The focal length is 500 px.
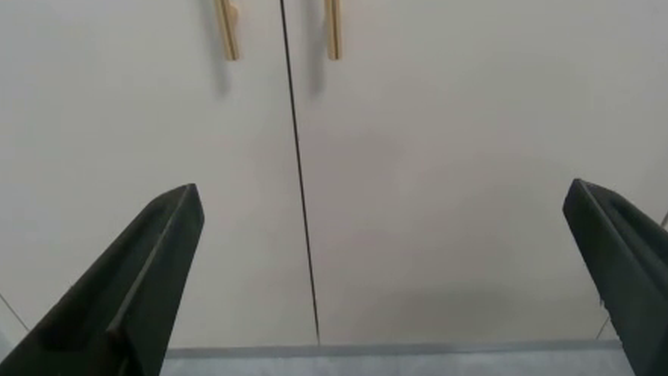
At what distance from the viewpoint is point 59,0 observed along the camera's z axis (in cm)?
38.0

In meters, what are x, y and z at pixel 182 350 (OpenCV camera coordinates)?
(-0.243, 0.262, 0.786)

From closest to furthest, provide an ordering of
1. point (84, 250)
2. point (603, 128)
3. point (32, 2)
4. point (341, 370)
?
point (32, 2) < point (603, 128) < point (84, 250) < point (341, 370)

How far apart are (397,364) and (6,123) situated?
62.0 cm

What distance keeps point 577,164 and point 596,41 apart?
12.7 centimetres

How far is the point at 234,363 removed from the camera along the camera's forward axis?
0.79m

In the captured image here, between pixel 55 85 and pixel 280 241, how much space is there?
25.7cm

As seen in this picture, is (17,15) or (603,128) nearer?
(17,15)

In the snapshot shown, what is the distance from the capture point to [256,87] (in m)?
0.43

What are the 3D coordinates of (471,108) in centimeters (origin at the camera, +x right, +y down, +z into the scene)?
(12.3, -7.0, 44.0)

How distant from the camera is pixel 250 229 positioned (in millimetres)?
533

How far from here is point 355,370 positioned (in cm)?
77.7

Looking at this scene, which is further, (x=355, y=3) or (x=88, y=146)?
(x=88, y=146)

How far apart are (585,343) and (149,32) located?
76.6cm

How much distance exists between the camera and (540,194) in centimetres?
50.4

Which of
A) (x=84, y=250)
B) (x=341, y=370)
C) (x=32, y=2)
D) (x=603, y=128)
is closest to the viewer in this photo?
(x=32, y=2)

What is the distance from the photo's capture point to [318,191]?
1.644 feet

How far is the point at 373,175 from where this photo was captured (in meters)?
0.49

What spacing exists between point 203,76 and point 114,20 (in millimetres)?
76

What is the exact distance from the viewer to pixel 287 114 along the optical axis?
1.457ft

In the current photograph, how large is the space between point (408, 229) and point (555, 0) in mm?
259

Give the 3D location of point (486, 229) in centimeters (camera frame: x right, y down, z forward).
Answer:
(16.8, 4.6, 53.6)

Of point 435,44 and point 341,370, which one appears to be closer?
point 435,44
